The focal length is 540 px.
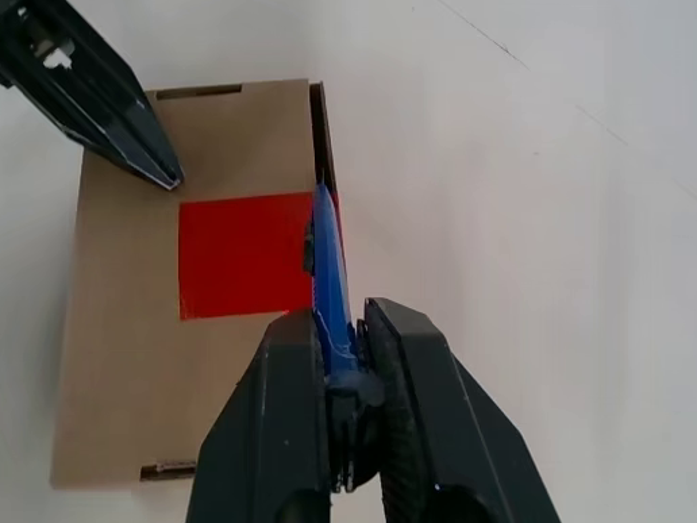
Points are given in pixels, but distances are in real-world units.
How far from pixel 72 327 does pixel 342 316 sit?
10.8cm

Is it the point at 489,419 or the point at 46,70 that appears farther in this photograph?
the point at 46,70

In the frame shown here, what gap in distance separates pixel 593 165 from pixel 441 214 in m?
0.08

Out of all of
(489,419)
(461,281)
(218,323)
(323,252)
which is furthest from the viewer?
(461,281)

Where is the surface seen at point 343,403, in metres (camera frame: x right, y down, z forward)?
(-0.001, 0.019, 0.071)

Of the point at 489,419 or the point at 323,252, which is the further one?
the point at 323,252

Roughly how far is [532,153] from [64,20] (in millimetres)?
216

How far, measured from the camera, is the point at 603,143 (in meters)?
0.28

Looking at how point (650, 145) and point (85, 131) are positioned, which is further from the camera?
point (650, 145)

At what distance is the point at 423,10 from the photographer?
0.32 m

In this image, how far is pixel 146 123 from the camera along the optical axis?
17.5cm

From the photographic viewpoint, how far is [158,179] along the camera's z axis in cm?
17.3

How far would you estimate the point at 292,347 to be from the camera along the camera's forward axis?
74 mm

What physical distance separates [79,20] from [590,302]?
233 mm

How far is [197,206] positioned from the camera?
0.576 feet

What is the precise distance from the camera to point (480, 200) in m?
0.27

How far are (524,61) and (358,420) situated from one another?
28.4 cm

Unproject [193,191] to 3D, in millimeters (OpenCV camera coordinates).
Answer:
(-52, -24, 178)

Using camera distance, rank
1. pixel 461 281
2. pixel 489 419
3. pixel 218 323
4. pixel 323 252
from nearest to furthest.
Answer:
pixel 489 419 → pixel 323 252 → pixel 218 323 → pixel 461 281

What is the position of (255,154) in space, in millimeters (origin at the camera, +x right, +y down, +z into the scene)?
(-32, -37, 185)

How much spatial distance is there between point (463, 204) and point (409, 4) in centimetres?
13.7

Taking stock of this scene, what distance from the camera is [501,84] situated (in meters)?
0.30

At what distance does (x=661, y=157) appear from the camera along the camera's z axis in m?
0.28
